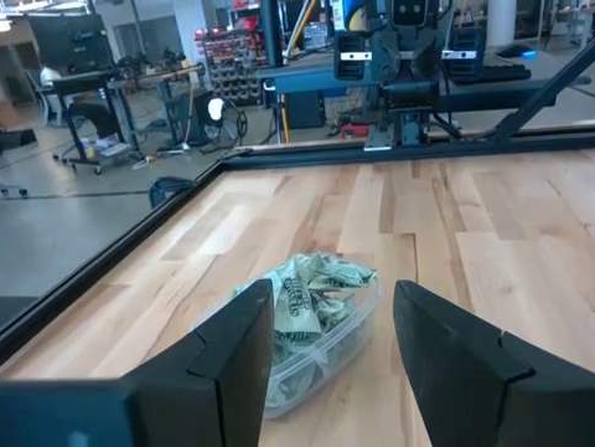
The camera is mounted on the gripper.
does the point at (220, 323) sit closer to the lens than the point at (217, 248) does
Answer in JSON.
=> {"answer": true}
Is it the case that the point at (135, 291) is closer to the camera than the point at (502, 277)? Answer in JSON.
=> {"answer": false}
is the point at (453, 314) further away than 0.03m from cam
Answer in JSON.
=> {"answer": true}
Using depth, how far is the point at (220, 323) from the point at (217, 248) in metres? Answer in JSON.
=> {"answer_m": 0.32}
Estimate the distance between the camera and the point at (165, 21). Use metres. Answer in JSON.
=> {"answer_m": 3.44}
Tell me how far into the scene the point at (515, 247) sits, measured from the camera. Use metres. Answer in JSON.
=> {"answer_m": 0.31}
